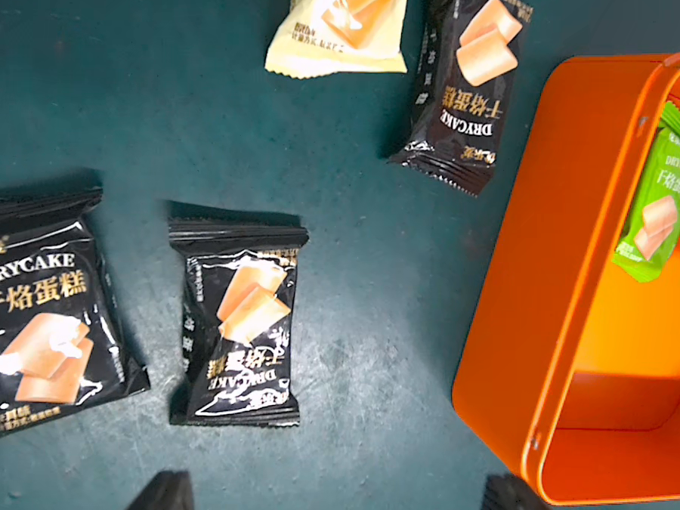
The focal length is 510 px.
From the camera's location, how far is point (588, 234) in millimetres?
199

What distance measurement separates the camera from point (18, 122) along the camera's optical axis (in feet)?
0.531

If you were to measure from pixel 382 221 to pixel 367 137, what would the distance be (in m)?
0.035

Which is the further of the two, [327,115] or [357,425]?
[357,425]

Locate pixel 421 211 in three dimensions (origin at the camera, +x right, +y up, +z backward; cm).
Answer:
(3.6, 1.9, -22.6)

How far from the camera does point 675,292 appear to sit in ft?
0.981

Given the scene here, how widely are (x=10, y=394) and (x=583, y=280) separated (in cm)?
21.0

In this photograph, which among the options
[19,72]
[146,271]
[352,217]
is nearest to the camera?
[19,72]

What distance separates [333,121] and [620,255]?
164 millimetres

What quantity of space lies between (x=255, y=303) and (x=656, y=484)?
0.220 meters

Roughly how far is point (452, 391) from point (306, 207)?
0.402 ft

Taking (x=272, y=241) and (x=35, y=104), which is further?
(x=272, y=241)

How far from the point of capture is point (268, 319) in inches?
7.75

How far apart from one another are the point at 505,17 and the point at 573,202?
0.076m

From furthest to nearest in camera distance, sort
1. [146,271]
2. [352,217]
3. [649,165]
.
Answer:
1. [649,165]
2. [352,217]
3. [146,271]

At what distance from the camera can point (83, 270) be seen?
0.168 metres

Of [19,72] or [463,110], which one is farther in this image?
[463,110]

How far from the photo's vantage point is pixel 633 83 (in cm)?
19.0

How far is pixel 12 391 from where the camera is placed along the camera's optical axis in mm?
171

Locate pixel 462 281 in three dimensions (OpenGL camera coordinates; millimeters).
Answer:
(59, -11, -246)

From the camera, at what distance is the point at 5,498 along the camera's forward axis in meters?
0.196

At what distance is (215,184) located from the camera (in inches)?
7.50

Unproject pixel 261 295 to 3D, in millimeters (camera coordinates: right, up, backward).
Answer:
(-29, -13, -193)
